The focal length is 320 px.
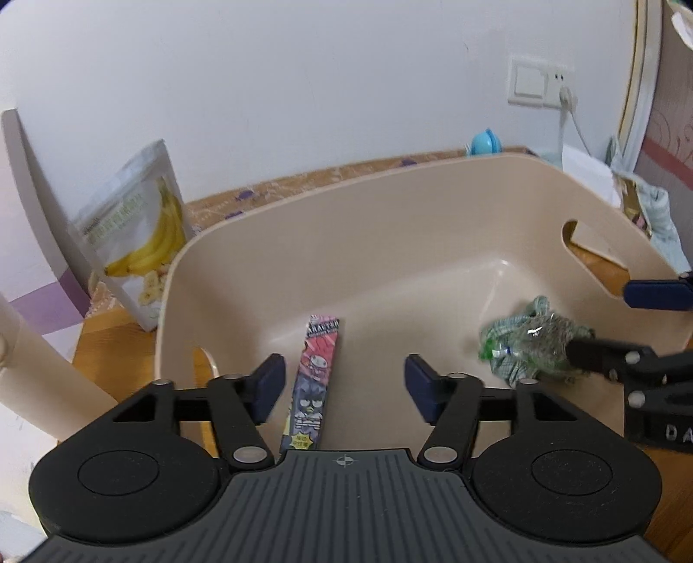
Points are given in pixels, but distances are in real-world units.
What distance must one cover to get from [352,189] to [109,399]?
268 mm

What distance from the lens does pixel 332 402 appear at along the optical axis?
22.8cm

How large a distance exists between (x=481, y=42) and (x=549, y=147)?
10.87 inches

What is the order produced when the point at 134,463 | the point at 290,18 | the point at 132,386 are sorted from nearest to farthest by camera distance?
the point at 134,463 < the point at 132,386 < the point at 290,18

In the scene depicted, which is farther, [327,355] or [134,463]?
[327,355]

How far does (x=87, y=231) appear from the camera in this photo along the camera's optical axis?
0.631ft

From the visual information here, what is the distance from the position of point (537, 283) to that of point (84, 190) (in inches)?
24.80

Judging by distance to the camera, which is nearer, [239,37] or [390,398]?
[390,398]

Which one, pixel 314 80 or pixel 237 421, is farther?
pixel 314 80

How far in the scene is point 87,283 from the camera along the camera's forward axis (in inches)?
18.45

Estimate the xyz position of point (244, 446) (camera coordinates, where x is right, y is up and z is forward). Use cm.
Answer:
(-2.3, -3.7, 6.4)

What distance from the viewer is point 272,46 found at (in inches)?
12.75

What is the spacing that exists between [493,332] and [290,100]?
0.377 m

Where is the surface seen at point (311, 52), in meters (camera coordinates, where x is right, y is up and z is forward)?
(-0.044, 0.302, 0.342)

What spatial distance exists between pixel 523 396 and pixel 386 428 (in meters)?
0.149

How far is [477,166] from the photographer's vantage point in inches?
9.13

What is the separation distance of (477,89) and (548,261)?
334 millimetres

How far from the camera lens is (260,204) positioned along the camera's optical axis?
42.4 cm

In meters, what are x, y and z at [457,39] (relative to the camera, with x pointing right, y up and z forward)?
(0.164, 0.358, 0.353)

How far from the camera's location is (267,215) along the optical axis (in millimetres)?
202

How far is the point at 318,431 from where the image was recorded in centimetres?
19.3

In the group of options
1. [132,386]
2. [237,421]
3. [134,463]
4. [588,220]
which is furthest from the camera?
[132,386]

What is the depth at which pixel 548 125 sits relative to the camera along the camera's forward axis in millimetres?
480
